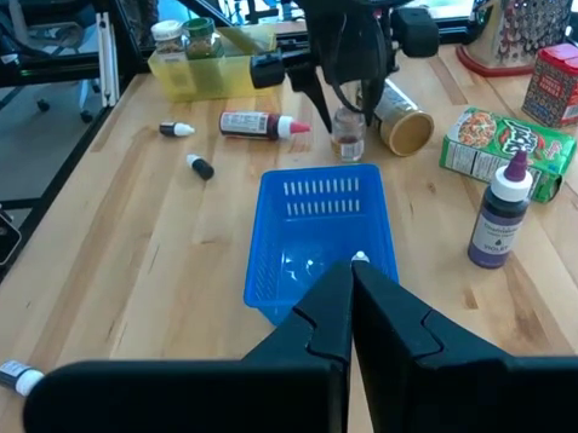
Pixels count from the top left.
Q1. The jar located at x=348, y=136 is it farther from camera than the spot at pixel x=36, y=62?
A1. no

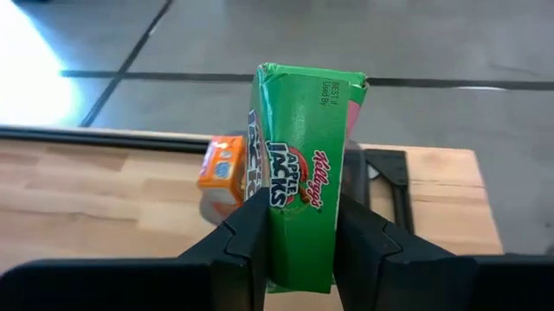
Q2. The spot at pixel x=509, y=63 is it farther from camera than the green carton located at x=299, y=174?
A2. yes

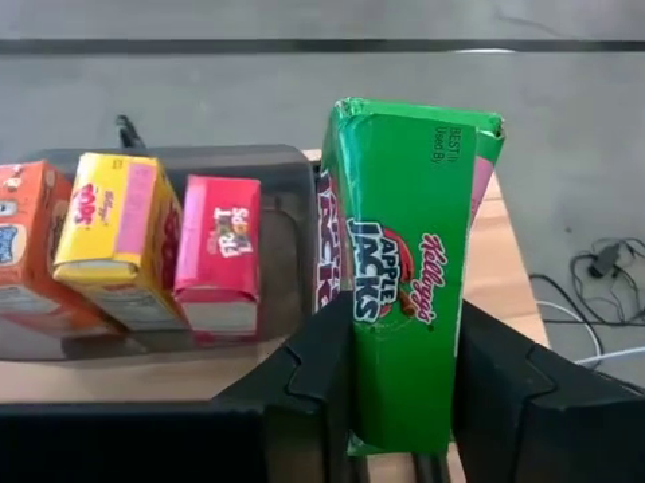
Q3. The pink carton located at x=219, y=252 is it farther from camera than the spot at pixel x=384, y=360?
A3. yes

